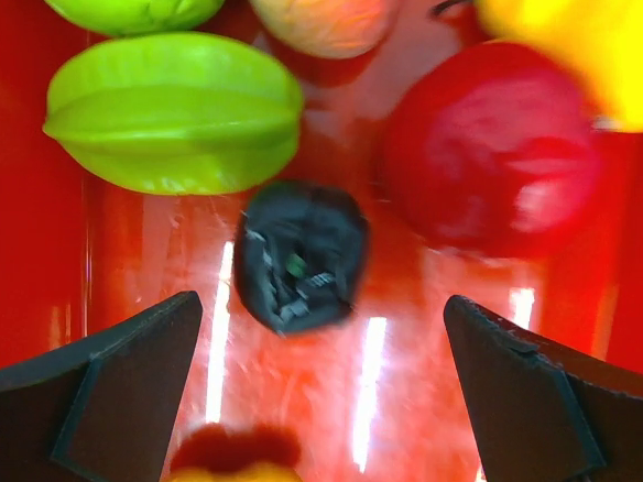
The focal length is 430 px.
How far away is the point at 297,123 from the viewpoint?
160 mm

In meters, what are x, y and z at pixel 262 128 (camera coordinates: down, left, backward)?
(-0.040, 0.021, -0.152)

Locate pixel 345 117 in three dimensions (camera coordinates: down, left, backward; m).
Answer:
(-0.057, -0.011, -0.197)

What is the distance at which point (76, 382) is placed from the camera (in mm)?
76

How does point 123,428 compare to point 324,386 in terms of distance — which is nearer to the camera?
point 123,428

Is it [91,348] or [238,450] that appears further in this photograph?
[238,450]

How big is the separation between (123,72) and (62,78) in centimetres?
2.9

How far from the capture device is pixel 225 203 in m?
0.202

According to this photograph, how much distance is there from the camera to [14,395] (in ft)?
0.200

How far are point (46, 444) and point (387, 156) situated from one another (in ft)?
0.424

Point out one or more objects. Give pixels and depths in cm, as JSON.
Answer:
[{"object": "green starfruit", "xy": [173, 109], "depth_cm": 14.6}]

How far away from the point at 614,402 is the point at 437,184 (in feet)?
0.302

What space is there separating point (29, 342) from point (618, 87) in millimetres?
239

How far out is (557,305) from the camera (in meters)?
0.208

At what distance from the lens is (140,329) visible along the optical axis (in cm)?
10.2

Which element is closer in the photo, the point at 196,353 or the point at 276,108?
the point at 276,108

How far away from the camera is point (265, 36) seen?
0.633 feet

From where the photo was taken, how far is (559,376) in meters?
0.076
